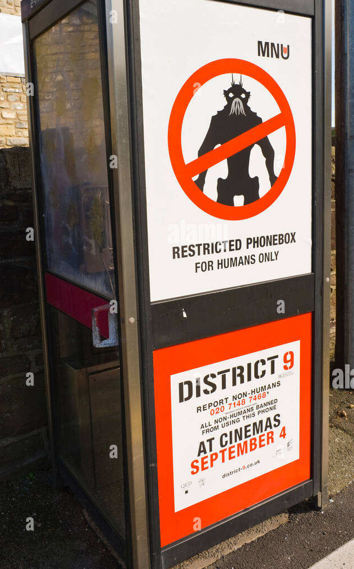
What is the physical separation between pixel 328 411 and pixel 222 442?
0.71 m

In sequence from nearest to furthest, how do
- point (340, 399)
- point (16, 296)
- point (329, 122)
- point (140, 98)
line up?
point (140, 98)
point (329, 122)
point (16, 296)
point (340, 399)

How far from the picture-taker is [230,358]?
2.47m

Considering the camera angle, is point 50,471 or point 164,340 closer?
point 164,340

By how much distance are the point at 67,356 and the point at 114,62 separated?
1641 millimetres

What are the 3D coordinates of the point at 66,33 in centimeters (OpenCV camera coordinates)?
(-51, -117, 241)

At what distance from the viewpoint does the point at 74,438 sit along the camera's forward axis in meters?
3.01

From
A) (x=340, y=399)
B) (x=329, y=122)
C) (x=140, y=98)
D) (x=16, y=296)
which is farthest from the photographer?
(x=340, y=399)

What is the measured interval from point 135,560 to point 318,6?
105 inches

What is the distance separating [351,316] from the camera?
14.5ft

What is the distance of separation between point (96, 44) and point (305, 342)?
5.74 feet

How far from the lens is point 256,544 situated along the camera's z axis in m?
2.72

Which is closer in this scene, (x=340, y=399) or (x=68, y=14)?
(x=68, y=14)

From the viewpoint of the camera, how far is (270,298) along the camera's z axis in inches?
100

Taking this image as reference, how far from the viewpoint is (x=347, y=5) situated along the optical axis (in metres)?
3.96

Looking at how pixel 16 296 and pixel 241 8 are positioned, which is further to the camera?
pixel 16 296

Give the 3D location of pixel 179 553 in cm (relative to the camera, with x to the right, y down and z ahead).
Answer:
(1, 121, 242)

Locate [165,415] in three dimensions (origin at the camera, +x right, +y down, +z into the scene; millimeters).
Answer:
(-49, 565, 2305)

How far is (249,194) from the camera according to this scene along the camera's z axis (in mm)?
2380

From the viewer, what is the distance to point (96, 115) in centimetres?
225

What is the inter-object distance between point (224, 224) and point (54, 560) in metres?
1.83

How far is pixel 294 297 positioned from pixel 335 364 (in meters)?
2.31

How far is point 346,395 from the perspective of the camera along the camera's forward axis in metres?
4.42
